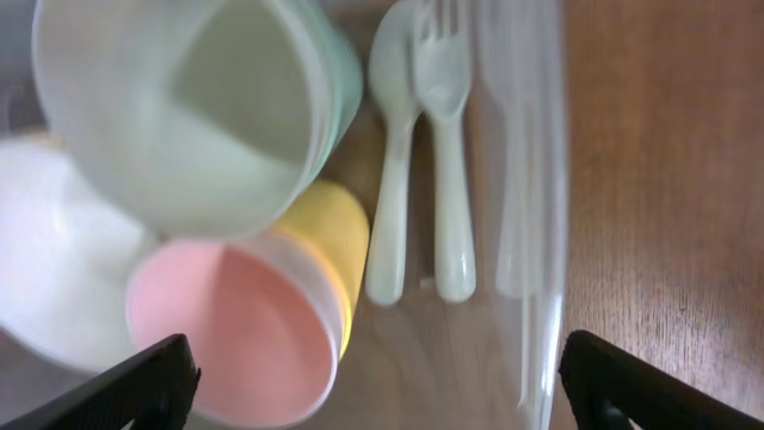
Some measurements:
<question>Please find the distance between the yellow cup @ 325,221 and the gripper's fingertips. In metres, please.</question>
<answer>The yellow cup @ 325,221 is 0.07 m away.</answer>
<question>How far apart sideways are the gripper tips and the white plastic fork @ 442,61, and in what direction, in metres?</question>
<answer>Just about 0.03 m right.</answer>
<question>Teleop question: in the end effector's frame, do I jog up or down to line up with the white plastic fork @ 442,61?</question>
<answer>It's up in the gripper's frame.</answer>
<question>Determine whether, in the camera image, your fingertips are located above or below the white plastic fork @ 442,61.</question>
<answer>In the camera image, the fingertips are below the white plastic fork @ 442,61.</answer>
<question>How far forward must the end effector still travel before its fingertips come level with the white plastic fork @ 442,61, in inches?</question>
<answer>The white plastic fork @ 442,61 is 5 in ahead.</answer>
